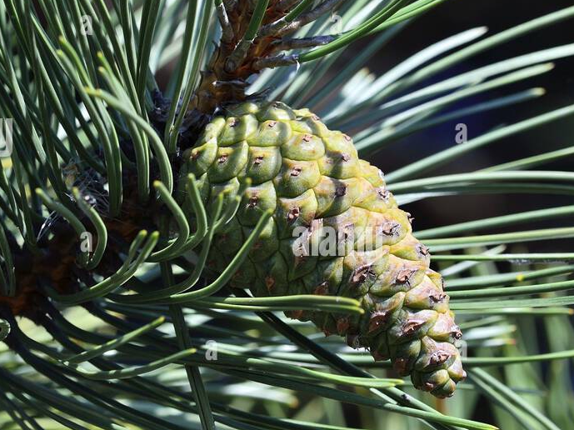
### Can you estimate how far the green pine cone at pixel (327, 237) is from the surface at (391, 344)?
1.8 centimetres

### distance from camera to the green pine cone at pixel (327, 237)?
22.2 centimetres

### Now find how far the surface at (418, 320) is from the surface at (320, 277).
1.6 centimetres

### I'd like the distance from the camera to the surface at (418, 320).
22.1 centimetres

